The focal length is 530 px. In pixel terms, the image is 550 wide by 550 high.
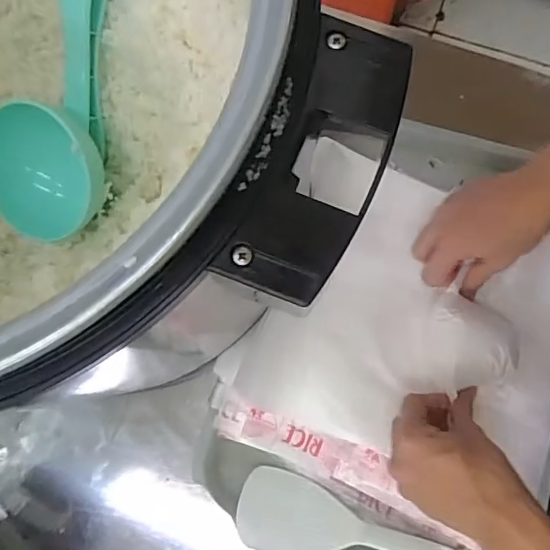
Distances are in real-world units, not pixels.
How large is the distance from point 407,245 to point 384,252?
0.023 metres

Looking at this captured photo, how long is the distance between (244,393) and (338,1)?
1225 millimetres

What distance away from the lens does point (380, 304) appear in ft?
1.686

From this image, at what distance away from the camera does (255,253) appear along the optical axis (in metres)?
0.208

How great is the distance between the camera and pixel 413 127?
51.6 cm

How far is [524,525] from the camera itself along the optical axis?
35.7 centimetres

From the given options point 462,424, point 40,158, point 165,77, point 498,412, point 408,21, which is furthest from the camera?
point 408,21

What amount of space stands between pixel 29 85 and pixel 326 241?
0.344 metres

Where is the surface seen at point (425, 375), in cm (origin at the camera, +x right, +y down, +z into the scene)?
(13.7, 9.1, 48.1)

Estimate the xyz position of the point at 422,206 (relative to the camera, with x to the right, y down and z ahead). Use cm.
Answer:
(14.5, -6.7, 51.5)

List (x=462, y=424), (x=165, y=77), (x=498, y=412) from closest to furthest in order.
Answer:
(x=165, y=77) → (x=462, y=424) → (x=498, y=412)

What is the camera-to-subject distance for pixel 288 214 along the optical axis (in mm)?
209

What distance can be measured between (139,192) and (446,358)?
293 mm

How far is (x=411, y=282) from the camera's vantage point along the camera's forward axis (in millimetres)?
514

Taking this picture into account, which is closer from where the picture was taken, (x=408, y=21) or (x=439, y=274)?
(x=439, y=274)

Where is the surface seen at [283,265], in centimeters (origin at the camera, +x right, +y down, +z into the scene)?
(0.3, -0.4, 20.7)

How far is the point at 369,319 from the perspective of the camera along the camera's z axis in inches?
20.18

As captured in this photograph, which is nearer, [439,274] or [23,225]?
[23,225]

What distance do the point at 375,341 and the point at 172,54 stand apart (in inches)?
12.37

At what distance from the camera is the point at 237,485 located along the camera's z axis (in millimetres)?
480

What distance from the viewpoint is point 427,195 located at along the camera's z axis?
1.686ft

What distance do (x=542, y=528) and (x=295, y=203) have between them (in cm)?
29.7

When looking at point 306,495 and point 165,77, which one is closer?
point 165,77
